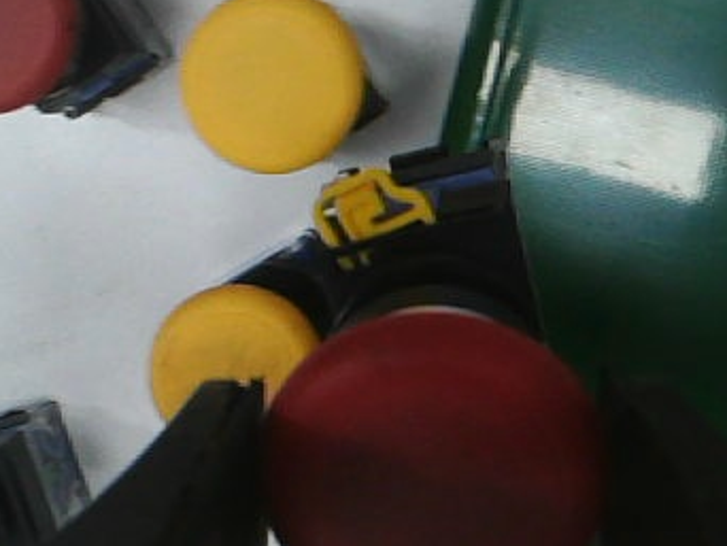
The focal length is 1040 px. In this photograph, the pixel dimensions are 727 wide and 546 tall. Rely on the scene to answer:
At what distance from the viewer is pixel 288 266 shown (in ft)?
0.89

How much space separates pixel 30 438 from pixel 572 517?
0.718 ft

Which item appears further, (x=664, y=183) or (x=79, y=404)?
(x=79, y=404)

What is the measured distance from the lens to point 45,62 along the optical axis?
22.0cm

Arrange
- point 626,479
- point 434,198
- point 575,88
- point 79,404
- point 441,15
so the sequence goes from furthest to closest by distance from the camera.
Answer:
point 79,404
point 441,15
point 575,88
point 434,198
point 626,479

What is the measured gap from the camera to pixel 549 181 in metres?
0.22

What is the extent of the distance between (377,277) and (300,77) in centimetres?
7.6

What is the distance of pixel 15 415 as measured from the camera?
30.3cm

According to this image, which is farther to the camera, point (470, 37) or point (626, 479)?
point (470, 37)

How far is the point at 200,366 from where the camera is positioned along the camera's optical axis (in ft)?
0.75

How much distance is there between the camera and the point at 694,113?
0.699 feet

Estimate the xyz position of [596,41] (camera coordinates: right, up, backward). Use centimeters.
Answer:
(4.8, 4.8, -21.2)

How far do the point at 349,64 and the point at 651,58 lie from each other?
6.2 centimetres

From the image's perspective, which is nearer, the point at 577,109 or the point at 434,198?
the point at 434,198

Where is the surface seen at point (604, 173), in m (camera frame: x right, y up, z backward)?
(0.051, 0.021, -0.217)

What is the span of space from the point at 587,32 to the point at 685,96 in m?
0.02

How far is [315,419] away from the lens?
4.28 inches

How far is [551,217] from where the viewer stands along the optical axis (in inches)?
8.63

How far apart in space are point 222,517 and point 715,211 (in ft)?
0.51

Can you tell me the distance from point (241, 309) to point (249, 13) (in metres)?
0.06

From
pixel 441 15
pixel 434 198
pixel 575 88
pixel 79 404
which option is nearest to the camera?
pixel 434 198

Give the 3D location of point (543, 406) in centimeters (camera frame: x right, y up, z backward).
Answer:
(1.8, -1.4, -10.7)

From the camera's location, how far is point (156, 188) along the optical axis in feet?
0.98
